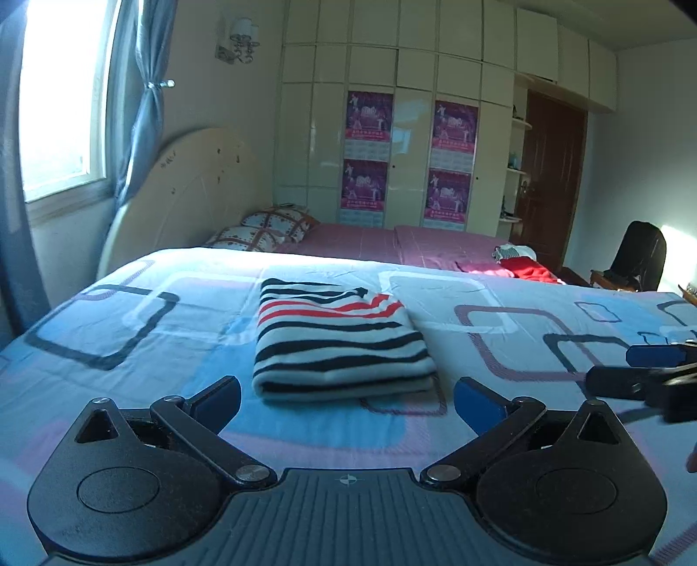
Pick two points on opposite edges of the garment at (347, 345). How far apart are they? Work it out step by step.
Physical size ≈ 21.1 cm
Edges: (257, 338), (427, 352)
Size in the image = sqrt((427 - 257)^2 + (352 - 338)^2) = 171 px
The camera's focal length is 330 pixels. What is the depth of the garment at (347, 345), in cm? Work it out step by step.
Depth = focal length * physical size / size in the image = 330 * 21.1 / 171 = 40.7 cm
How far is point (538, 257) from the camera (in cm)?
341.3
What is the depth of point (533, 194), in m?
3.10
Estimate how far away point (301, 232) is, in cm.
205.4
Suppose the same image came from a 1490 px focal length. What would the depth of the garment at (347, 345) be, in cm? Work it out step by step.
Depth = focal length * physical size / size in the image = 1490 * 21.1 / 171 = 183.9 cm
